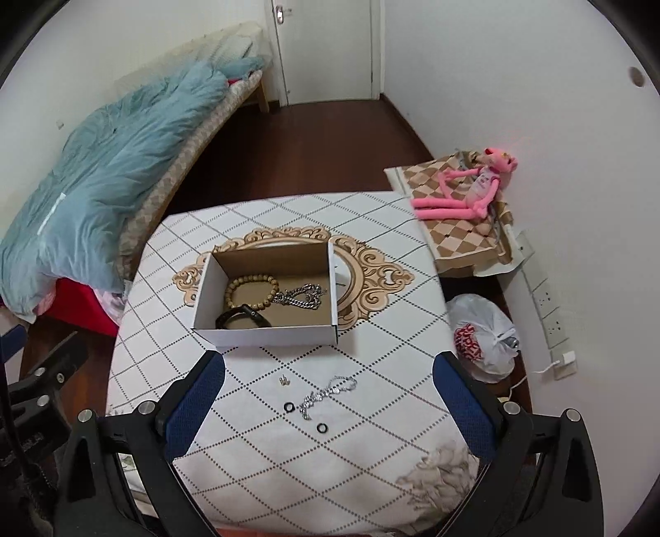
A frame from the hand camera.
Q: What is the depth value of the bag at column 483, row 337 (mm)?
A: 563 mm
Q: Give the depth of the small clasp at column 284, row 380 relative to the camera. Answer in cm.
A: 30.5 cm
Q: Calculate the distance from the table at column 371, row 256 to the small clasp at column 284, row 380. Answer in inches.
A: 9.0 in
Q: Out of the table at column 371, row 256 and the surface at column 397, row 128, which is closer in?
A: the table at column 371, row 256
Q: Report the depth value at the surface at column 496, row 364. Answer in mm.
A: 559 mm
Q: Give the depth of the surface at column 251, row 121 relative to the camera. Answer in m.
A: 1.805 m
